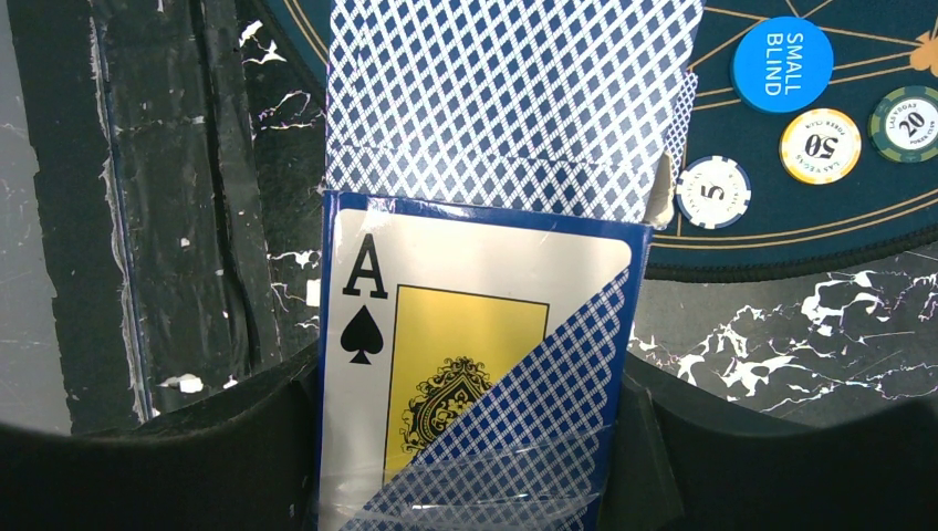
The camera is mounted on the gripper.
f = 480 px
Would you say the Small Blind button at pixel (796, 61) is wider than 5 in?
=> No
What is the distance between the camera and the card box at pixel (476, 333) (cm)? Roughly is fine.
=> About 10 cm from the camera.
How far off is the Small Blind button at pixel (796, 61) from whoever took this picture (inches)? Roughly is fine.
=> Around 10 in.
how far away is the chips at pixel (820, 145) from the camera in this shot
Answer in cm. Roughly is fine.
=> 25 cm, roughly.
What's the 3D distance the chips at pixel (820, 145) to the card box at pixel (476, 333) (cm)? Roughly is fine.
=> My estimate is 26 cm.
